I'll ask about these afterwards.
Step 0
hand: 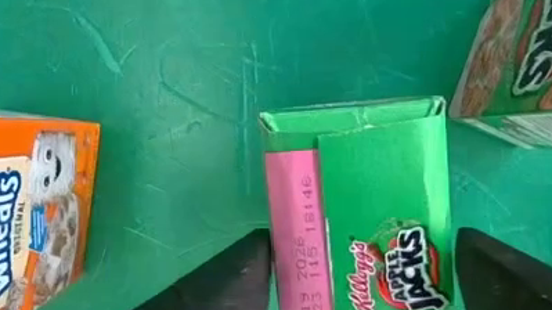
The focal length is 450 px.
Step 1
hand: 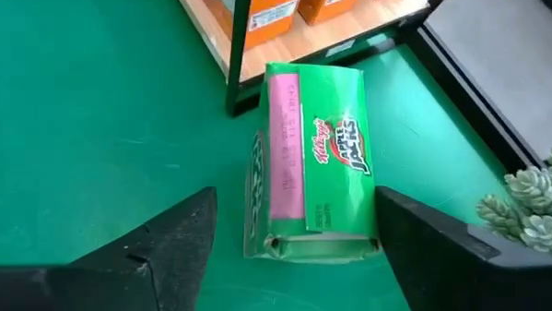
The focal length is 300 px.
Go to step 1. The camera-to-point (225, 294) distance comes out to 7.6 inches.
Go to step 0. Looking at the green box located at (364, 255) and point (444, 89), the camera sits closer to the green box located at (364, 255).
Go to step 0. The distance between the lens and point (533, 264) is 3.1 inches.
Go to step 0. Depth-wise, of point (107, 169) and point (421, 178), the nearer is point (421, 178).
